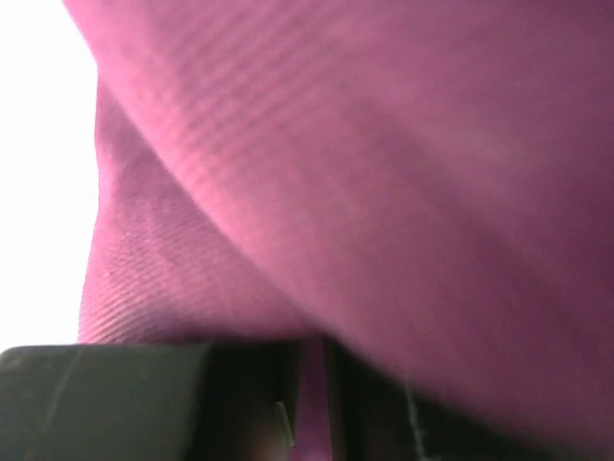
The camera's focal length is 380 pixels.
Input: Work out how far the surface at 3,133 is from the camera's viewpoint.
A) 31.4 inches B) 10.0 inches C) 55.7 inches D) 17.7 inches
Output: D
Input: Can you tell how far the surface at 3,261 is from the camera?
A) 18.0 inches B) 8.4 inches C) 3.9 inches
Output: A
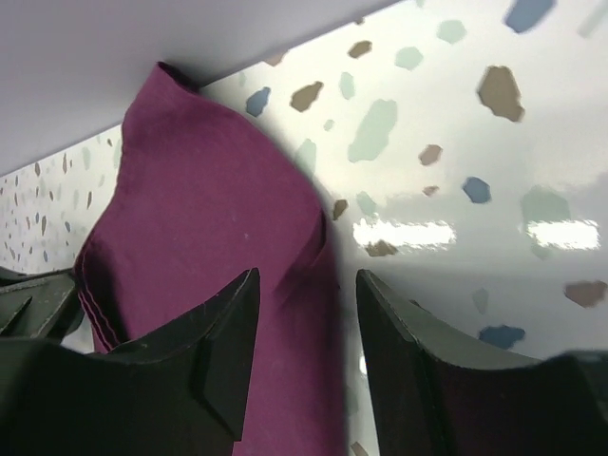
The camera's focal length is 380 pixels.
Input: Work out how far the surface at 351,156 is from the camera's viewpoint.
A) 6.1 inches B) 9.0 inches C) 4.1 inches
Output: A
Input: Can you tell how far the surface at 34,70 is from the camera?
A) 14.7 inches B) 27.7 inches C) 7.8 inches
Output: C
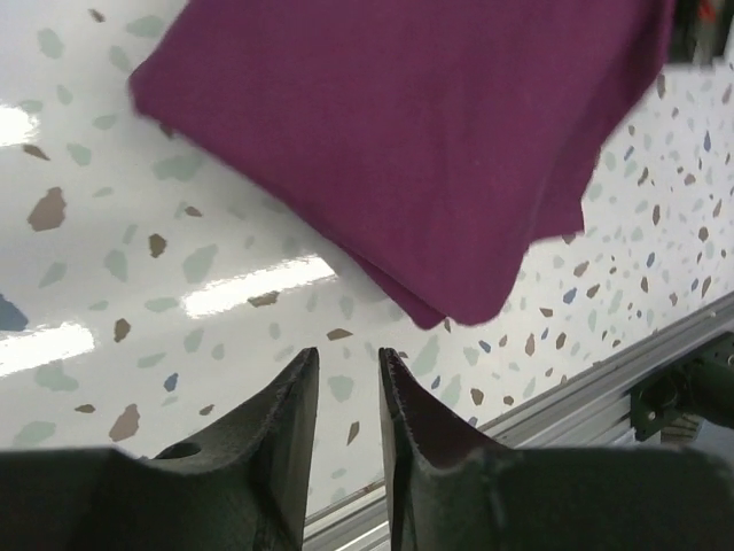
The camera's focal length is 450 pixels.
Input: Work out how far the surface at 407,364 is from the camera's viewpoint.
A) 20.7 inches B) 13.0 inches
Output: B
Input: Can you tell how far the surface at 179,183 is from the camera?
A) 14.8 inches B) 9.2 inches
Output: B
